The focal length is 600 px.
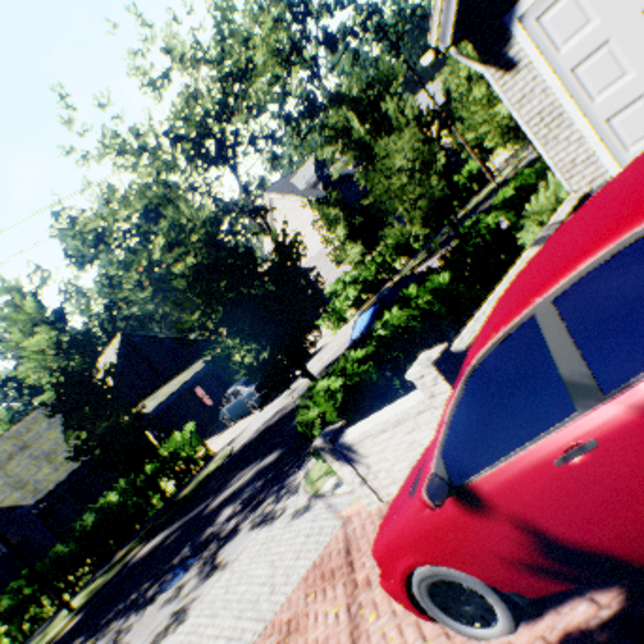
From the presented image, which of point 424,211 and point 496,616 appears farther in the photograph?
point 424,211

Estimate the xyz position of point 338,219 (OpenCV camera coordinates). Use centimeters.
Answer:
(78, -502, 3144)

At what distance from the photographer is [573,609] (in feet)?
11.1

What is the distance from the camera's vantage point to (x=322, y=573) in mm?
8104

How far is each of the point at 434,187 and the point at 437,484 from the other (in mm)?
16208

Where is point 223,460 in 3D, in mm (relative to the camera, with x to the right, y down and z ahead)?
(-3804, 5390, 22546)

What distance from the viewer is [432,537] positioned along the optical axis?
357 cm

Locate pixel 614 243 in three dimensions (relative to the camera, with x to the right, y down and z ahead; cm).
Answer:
(116, -29, 247)

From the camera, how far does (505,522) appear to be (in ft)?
10.3

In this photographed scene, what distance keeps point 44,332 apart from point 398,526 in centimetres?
6663

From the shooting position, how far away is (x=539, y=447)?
2875mm

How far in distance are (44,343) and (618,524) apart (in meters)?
70.1

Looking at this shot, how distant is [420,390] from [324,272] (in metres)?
55.4

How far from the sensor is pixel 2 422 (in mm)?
69292

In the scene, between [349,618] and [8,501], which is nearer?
[349,618]

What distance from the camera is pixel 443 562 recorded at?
3601 millimetres

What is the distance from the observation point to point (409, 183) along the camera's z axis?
61.4 ft

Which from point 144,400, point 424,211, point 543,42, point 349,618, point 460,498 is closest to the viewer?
point 460,498

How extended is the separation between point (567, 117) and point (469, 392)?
326 inches

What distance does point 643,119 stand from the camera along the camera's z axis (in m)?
9.48

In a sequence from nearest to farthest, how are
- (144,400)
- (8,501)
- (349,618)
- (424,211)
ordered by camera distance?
(349,618)
(424,211)
(8,501)
(144,400)

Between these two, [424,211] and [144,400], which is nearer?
[424,211]

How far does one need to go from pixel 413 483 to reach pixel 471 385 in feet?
3.77
